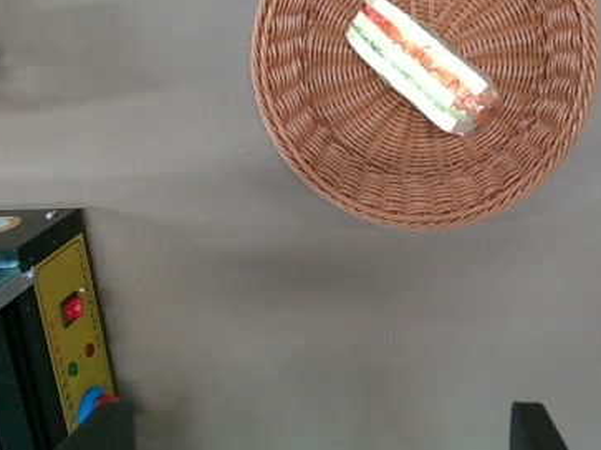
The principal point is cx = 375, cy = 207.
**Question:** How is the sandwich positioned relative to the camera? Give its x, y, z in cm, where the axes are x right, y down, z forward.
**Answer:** (3.6, -11.0, 49.9)

